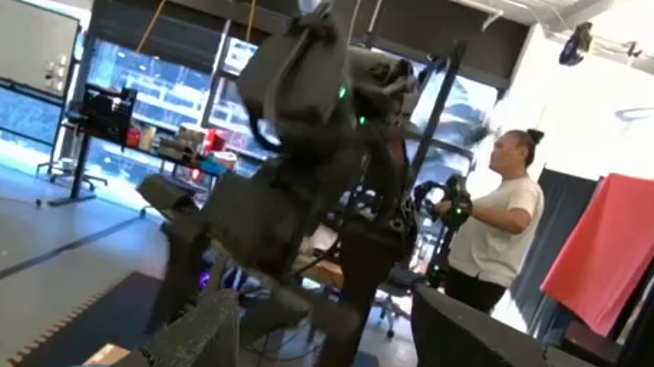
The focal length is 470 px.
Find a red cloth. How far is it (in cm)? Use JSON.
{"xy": [626, 222], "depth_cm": 324.0}
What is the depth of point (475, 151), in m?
4.89
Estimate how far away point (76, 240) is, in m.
3.70
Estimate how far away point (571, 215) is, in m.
3.73
